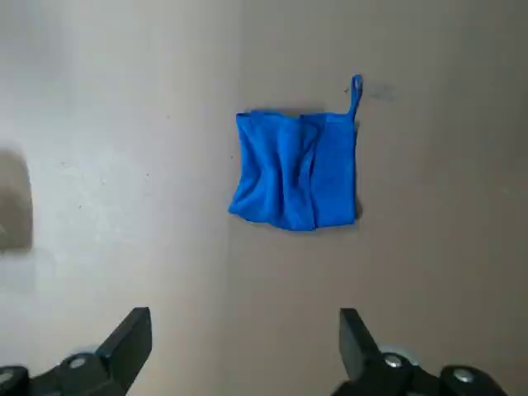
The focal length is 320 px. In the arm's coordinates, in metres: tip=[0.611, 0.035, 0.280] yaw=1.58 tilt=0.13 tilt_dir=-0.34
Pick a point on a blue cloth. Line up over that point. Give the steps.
Blue cloth: pixel (298, 177)
Spot straight below the gripper: (267, 195)
Gap right in the picture: about 0.039 m
Gap up in the picture: about 0.022 m
Picture right, in the arm's axes = (cos(yaw), sin(yaw)) = (cos(1.58), sin(1.58)) = (-0.009, 1.000)
Picture up, in the arm's axes = (-sin(yaw), cos(yaw)) = (-1.000, -0.009)
Move = gap right * picture right + gap up * picture up = 0.039 * (-0.009, 1.000) + 0.022 * (-1.000, -0.009) = (-0.022, 0.039) m
New position = tip + move = (0.611, 0.035) + (-0.022, 0.039) = (0.589, 0.074) m
Length of the move = sqrt((-0.022)^2 + 0.039^2) = 0.045 m
Lined up already (within 0.02 m)? 0.045 >= 0.02, so no
